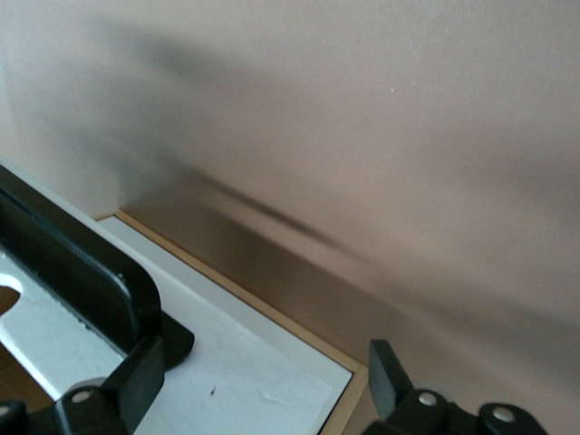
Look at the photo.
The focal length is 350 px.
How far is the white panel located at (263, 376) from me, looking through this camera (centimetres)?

16.3 centimetres, roughly.

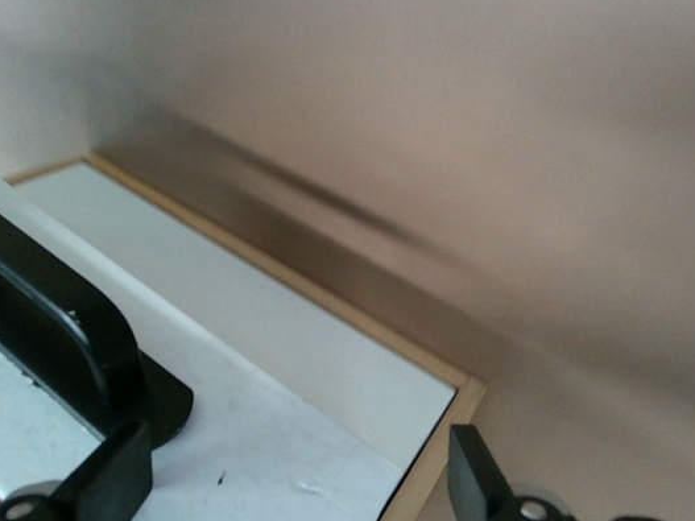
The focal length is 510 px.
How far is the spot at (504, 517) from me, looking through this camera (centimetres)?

10.4 centimetres, roughly.

